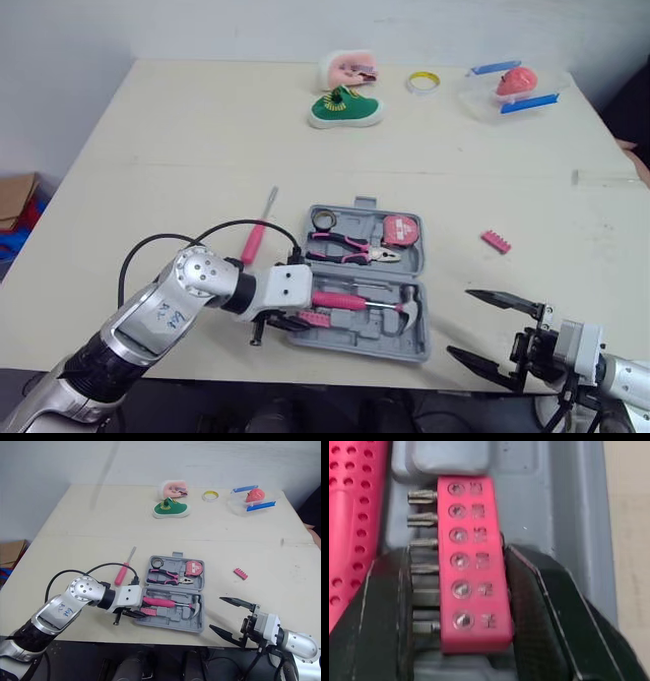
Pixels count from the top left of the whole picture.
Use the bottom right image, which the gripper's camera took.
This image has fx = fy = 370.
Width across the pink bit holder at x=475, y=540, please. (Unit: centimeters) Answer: That'd be about 1.6 centimeters.
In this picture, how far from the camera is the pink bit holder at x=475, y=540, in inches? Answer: Its depth is about 3.8 inches.
